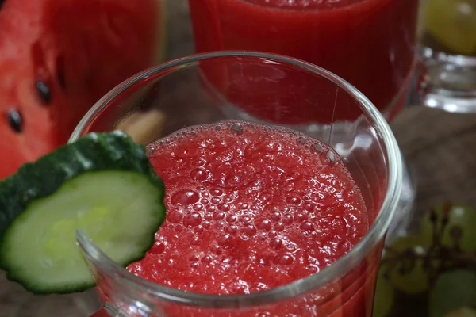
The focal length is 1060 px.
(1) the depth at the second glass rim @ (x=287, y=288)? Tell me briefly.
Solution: Maybe 0.231 meters.
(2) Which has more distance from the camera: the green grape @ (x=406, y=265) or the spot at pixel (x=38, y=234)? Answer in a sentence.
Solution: The green grape @ (x=406, y=265) sits farther back.
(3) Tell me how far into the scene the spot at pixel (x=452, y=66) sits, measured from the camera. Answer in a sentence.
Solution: It's about 0.410 meters away.
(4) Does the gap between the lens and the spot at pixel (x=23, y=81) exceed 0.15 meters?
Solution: yes
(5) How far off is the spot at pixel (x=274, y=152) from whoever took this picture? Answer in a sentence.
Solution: It's 0.285 meters away.
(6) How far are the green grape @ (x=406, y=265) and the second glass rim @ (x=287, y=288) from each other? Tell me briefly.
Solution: About 0.113 meters, straight-line.
